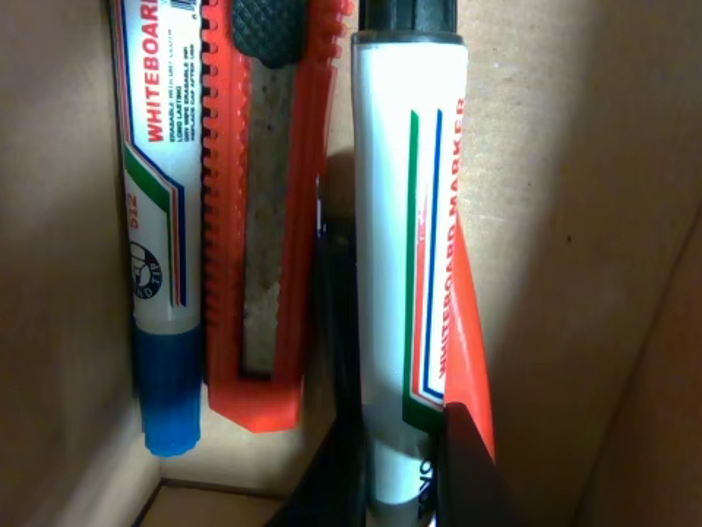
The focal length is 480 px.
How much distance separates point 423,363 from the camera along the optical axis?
75mm

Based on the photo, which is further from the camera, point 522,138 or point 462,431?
point 522,138

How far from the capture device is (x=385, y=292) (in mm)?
72

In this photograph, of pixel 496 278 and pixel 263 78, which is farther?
pixel 496 278

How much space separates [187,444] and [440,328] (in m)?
0.086

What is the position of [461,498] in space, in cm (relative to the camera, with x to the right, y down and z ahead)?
(1.4, 3.0, 5.9)

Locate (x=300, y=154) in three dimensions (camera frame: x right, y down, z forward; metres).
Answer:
(-0.010, -0.021, 0.093)

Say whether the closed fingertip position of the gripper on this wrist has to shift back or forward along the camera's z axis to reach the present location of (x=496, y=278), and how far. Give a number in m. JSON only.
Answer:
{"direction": "forward", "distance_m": 0.021}

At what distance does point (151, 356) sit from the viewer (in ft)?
0.378

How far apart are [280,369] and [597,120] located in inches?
3.63

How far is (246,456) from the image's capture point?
0.474 ft

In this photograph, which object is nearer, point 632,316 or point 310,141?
point 310,141

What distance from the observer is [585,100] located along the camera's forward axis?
0.323 ft

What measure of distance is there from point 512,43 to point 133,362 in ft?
0.376

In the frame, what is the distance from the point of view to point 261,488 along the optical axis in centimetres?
14.9

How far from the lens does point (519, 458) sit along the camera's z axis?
0.451ft

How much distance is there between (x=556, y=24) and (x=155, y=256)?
0.097 meters

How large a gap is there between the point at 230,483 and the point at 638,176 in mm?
143

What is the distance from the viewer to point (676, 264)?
0.362ft

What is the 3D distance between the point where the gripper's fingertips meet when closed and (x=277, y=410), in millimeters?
35

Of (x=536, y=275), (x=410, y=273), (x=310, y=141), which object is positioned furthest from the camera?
(x=536, y=275)

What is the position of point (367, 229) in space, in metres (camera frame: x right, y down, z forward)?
(0.003, -0.005, 0.069)

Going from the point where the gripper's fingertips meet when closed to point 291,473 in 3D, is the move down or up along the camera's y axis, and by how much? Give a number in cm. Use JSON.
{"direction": "down", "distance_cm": 3.0}

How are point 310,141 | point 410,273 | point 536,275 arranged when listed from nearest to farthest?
1. point 410,273
2. point 310,141
3. point 536,275

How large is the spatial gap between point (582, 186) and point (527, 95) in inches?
0.98

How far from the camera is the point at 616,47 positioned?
94 millimetres

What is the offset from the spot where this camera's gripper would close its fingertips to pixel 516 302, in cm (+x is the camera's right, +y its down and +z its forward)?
(3.5, -2.4, 2.3)
